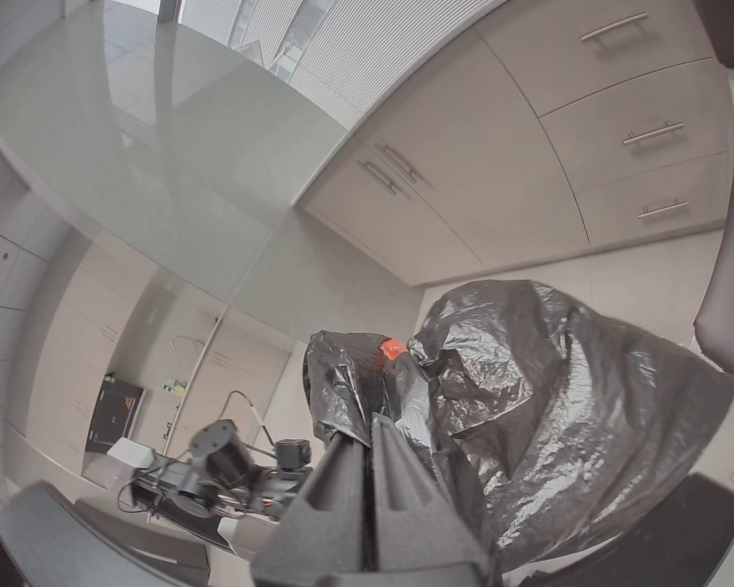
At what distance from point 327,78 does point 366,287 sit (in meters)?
0.968

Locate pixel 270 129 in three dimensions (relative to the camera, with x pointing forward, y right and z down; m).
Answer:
(0.842, -0.411, -0.698)

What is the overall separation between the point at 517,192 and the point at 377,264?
0.665 meters

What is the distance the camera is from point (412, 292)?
1.194 m

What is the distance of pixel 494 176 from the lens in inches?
20.17

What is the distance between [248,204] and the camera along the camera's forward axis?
0.768 metres

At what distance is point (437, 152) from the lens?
518 mm

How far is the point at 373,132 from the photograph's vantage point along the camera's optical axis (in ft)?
1.719

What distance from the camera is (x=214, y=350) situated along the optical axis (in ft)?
6.119

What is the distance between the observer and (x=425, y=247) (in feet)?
2.863

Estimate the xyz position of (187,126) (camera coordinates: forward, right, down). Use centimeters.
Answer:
(64.2, -67.7, -63.0)

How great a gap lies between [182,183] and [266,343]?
1757 mm

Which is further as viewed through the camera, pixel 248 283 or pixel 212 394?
pixel 212 394

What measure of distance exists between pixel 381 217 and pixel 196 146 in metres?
0.742

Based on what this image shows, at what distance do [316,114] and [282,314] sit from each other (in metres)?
0.971

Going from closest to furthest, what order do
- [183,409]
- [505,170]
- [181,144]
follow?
[505,170]
[181,144]
[183,409]

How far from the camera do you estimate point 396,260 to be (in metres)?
1.015

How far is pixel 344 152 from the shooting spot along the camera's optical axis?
0.605m

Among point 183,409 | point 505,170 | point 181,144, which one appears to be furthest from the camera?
point 183,409

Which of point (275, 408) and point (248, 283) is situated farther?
point (275, 408)

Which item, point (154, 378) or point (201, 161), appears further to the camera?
point (154, 378)

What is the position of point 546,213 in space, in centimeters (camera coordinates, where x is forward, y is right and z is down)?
(53.3, 49.1, -21.9)

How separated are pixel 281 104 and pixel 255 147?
11.92 inches
